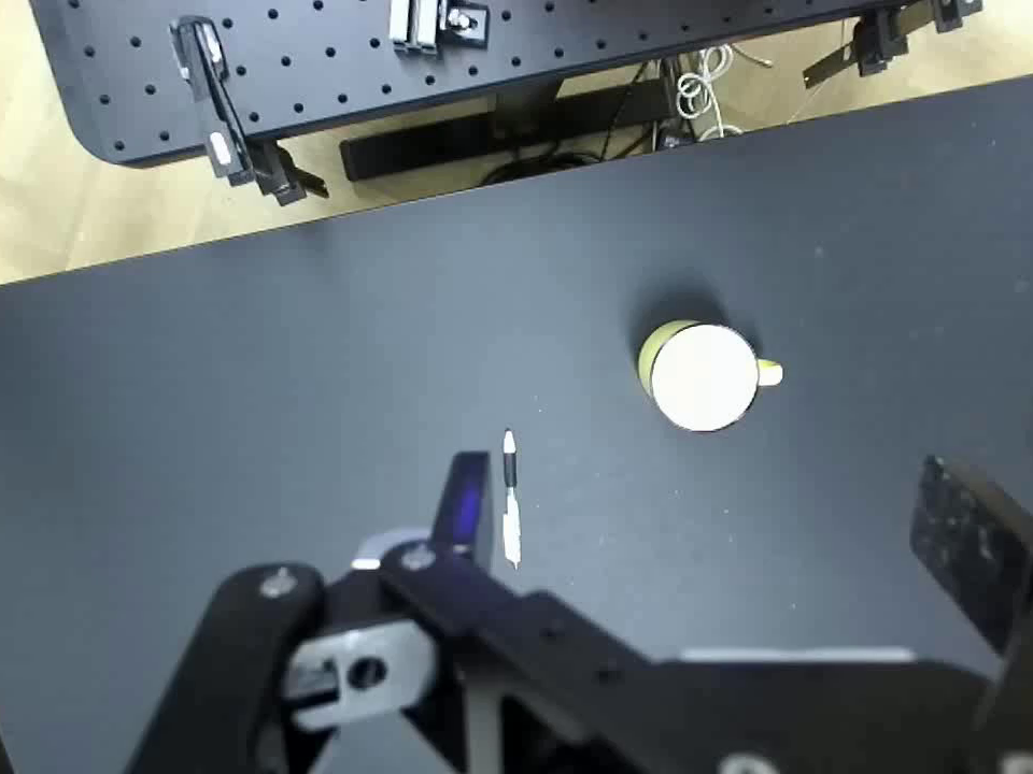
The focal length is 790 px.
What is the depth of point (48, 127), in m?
1.461
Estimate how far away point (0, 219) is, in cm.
147.9
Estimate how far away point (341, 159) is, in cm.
142.2
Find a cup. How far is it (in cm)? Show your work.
Location: (702, 369)
Edge pixels: (662, 411), (739, 334)
Apparent size = sqrt((739 - 662)**2 + (411 - 334)**2) = 109 px
Actual size ~ 9.2 cm
Distance from the camera = focal length * actual size / apparent size = 790 * 9.2 / 109 = 66.7 cm
